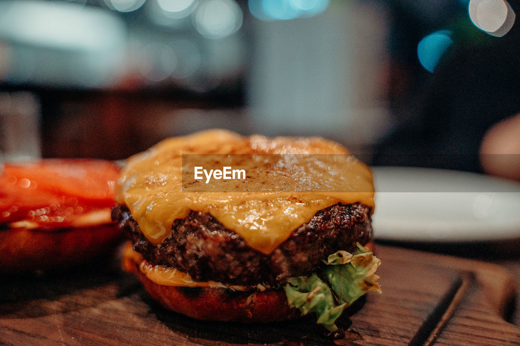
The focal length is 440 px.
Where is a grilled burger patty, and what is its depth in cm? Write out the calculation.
Pixel: (245, 261)
Edge pixels: (137, 251), (370, 238)
Span in the image = √((370 - 137)² + (251 - 238)²) = 233 px
Actual span ≈ 9.3 cm
Depth = focal length · actual span / span in the image = 440 · 9.3 / 233 = 17.6 cm
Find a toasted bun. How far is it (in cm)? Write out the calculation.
Pixel: (215, 299)
Edge pixels: (124, 267), (299, 315)
Span in the image = √((299 - 124)² + (315 - 267)²) = 181 px
Actual span ≈ 7.4 cm
Depth = focal length · actual span / span in the image = 440 · 7.4 / 181 = 18.0 cm
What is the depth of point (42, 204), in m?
0.218
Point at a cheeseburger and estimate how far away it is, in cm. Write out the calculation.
Pixel: (250, 227)
Edge pixels: (112, 211), (370, 242)
Span in the image = √((370 - 112)² + (242 - 211)²) = 260 px
Actual span ≈ 10.7 cm
Depth = focal length · actual span / span in the image = 440 · 10.7 / 260 = 18.1 cm
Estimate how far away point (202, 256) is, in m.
0.172
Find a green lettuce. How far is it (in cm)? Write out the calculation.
Pixel: (334, 286)
Edge pixels: (292, 306), (380, 260)
Span in the image = √((380 - 292)² + (306 - 260)²) = 99 px
Actual span ≈ 4.0 cm
Depth = focal length · actual span / span in the image = 440 · 4.0 / 99 = 17.8 cm
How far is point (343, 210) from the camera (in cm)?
18.5
